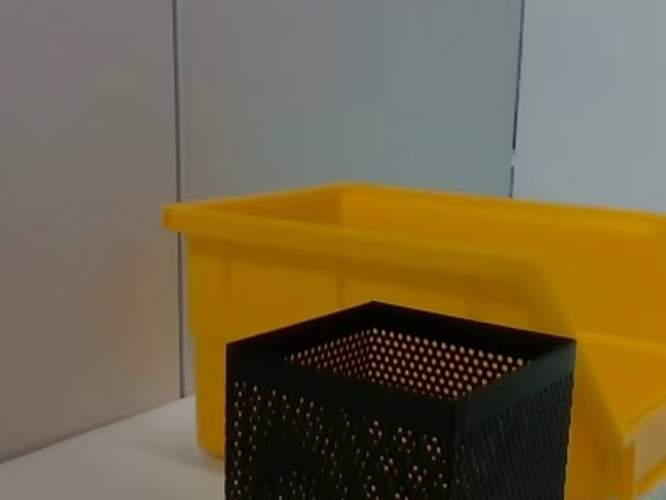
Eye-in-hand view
Of point (591, 485) and point (151, 494), the one sitting further away is point (151, 494).
The actual distance between point (591, 485) and point (268, 260) is close to 0.158 m.
Of point (317, 101) and point (661, 423), the one sitting further away is point (317, 101).
Point (317, 101) lies at a distance from point (541, 313) of about 0.313 m.
Relative to the camera, point (541, 313) sits at a depth of 0.349 m.
The depth of point (268, 260) is 0.422 m.
